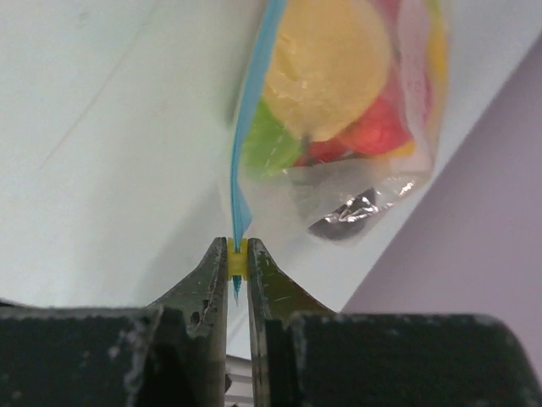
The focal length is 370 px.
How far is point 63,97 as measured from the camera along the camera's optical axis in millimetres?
212

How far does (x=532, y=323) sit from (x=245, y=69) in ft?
1.52

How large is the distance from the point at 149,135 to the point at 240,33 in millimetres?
101

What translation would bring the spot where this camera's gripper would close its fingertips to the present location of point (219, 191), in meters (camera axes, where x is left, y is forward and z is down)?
(0.031, 0.163, -0.028)

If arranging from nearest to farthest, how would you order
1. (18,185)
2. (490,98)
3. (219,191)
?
(18,185) → (219,191) → (490,98)

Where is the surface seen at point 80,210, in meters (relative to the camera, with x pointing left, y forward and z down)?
(0.134, 0.244, 0.005)

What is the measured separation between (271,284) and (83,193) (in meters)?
0.20

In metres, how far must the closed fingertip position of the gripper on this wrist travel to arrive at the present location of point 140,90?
0.15

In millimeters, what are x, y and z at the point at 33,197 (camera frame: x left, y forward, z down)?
(154, 222, -4)

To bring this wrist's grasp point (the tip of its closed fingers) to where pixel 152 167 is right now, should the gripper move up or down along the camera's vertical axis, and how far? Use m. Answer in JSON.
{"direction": "up", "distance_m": 0.045}

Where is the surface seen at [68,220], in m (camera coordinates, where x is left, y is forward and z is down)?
(0.141, 0.242, 0.011)

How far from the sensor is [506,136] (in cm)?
58.3

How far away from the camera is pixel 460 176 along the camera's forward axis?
0.59 metres

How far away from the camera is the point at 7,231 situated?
22.0 cm

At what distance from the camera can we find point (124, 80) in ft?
0.75

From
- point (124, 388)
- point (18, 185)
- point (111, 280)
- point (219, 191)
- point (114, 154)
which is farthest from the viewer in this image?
point (219, 191)

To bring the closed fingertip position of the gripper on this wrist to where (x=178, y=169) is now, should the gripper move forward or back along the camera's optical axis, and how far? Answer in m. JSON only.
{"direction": "forward", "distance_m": 0.130}

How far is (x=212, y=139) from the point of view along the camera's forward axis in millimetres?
288

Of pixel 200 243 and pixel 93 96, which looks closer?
pixel 93 96

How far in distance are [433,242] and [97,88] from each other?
1.700 ft

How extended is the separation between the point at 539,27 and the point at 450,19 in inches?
8.89

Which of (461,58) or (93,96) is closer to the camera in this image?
(93,96)

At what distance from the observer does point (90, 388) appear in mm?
29

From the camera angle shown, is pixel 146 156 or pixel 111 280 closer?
pixel 146 156

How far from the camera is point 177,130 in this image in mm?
266

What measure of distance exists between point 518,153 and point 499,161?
25mm

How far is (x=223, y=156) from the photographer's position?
300mm
